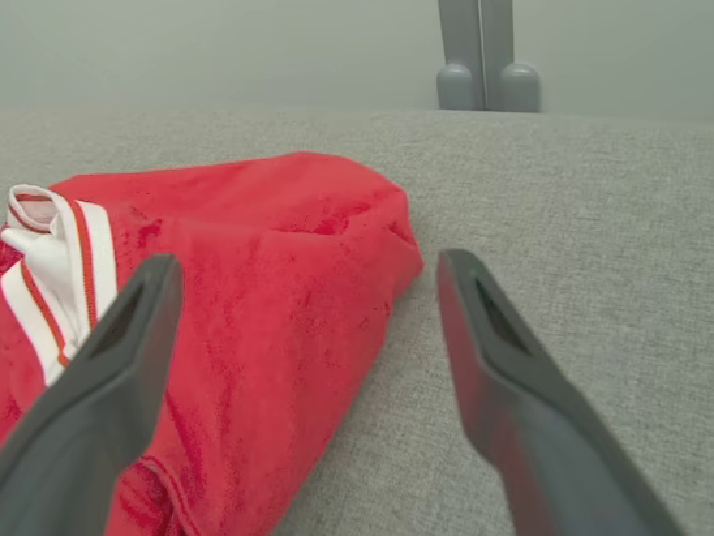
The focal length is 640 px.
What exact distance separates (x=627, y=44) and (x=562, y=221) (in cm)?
38.3

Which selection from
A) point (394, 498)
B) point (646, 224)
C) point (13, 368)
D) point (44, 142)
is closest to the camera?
point (394, 498)

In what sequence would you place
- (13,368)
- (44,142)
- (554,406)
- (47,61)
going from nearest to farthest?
(554,406)
(13,368)
(44,142)
(47,61)

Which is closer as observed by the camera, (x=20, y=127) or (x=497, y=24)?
(x=20, y=127)

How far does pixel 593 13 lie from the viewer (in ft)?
1.92

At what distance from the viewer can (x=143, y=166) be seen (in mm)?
395

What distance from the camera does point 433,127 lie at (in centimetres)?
38.4

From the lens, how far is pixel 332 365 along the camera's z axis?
218mm

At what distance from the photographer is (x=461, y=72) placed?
0.67 m

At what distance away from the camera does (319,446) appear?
20.8cm

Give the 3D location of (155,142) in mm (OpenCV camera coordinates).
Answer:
(-137, -85, 422)

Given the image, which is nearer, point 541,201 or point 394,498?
point 394,498

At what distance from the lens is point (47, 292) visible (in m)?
0.23

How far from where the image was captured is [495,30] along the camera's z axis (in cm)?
63.3

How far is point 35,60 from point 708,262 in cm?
98.4

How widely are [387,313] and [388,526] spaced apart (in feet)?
0.24

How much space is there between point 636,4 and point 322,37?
31.8 centimetres

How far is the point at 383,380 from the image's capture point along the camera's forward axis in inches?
9.62

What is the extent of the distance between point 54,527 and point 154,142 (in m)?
0.39

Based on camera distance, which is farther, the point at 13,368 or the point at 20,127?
the point at 20,127

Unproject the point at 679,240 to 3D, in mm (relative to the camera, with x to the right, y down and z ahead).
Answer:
(129, -12, 273)

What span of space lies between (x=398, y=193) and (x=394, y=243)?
0.03 meters

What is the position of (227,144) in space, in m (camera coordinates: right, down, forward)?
(-0.083, -0.079, 0.401)
